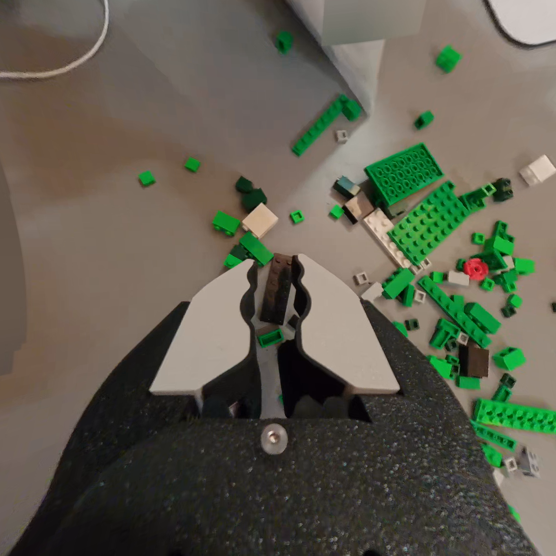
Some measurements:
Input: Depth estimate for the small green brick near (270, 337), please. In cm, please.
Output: 15.8 cm
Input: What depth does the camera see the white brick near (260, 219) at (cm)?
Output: 16.0 cm
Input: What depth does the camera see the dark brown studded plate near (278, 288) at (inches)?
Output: 6.3 in
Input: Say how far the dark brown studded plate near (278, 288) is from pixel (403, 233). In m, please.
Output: 0.100 m
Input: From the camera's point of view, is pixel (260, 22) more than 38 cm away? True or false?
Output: false
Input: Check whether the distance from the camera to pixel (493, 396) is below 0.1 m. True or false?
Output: false
